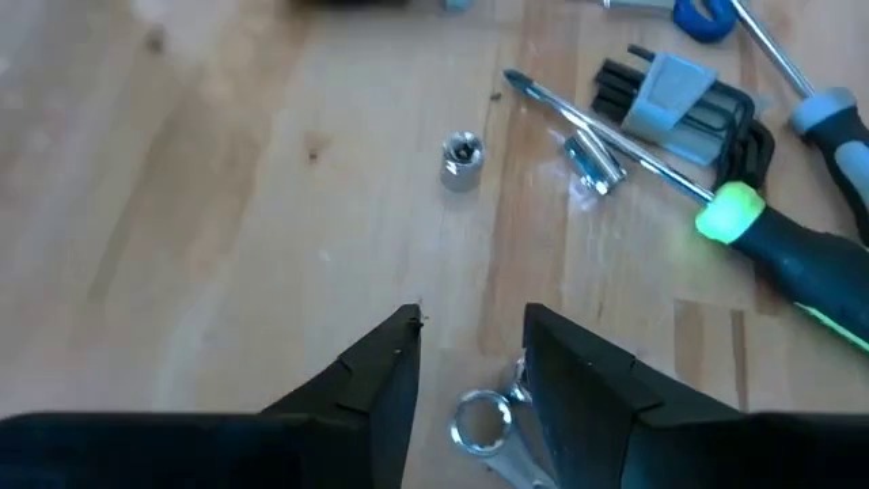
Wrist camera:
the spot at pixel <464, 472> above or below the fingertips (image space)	below
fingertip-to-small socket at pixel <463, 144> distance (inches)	4.0
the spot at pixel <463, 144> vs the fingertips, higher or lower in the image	higher
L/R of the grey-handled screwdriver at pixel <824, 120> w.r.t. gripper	right
